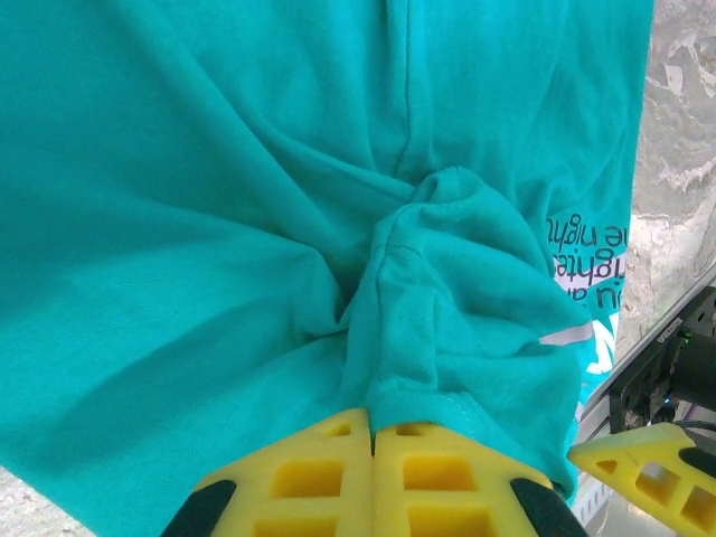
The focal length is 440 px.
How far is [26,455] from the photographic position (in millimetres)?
123

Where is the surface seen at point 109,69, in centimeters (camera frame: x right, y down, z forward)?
(-6.8, -5.3, 11.6)

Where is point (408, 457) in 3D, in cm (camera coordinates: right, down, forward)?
(0.7, 3.0, 7.0)

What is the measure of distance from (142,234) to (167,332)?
0.108 feet

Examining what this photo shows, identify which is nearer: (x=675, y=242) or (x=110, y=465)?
(x=110, y=465)

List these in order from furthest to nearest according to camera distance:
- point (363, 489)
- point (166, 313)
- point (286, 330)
point (286, 330)
point (166, 313)
point (363, 489)

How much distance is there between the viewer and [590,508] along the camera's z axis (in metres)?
0.376

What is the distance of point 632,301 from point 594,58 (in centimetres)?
19.8

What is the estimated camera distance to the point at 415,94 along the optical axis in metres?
0.163

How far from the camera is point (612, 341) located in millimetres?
284

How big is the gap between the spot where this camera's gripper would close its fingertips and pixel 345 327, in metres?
0.065

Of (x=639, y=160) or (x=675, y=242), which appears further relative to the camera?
(x=675, y=242)

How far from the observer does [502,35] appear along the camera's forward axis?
0.188m

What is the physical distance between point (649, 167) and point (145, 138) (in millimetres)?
343

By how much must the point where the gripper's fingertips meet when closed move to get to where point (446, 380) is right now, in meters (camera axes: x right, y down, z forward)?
(0.025, 0.000, 0.044)

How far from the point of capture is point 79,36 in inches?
4.36

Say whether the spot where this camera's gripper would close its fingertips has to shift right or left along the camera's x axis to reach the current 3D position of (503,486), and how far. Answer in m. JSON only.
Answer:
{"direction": "right", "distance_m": 0.018}

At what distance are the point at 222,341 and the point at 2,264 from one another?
0.064 meters

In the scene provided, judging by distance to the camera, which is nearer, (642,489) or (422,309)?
(422,309)

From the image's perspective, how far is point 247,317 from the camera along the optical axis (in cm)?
15.4

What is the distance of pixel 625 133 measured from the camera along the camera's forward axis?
28.1 cm

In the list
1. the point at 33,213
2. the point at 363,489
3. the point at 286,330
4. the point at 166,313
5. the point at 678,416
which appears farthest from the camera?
the point at 678,416

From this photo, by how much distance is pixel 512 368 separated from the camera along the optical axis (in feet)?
0.510

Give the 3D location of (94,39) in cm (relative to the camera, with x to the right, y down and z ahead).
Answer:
(-6.9, -5.9, 11.2)

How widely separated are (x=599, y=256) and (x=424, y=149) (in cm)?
17.8

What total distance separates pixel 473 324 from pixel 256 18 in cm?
13.1

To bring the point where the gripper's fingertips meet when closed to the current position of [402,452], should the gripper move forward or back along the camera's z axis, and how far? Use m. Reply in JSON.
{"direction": "back", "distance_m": 0.022}
